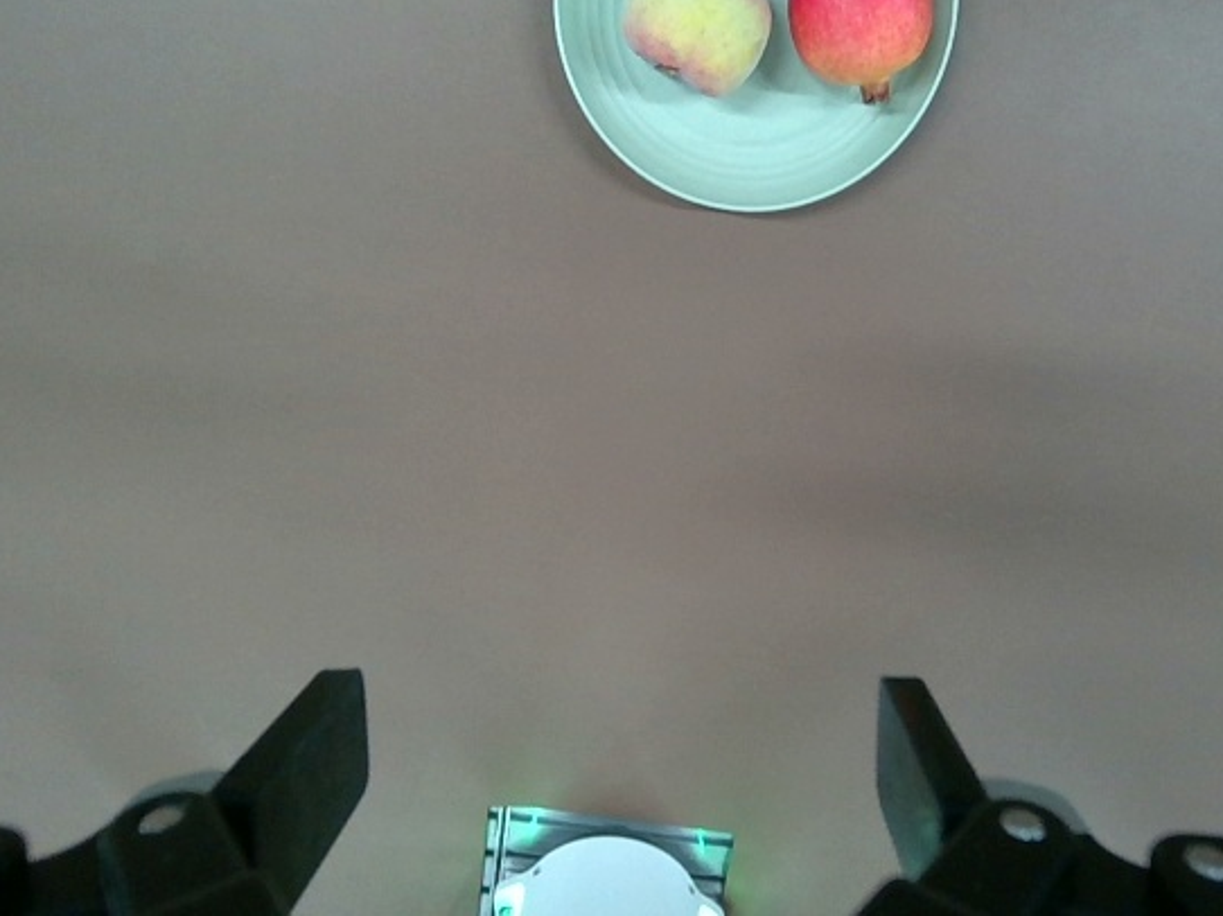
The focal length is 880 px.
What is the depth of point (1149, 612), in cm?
62.8
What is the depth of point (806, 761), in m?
0.670
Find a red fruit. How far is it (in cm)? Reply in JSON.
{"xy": [858, 3], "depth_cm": 44.4}
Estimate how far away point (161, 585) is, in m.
0.625
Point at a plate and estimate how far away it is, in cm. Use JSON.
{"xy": [784, 143], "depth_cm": 52.9}
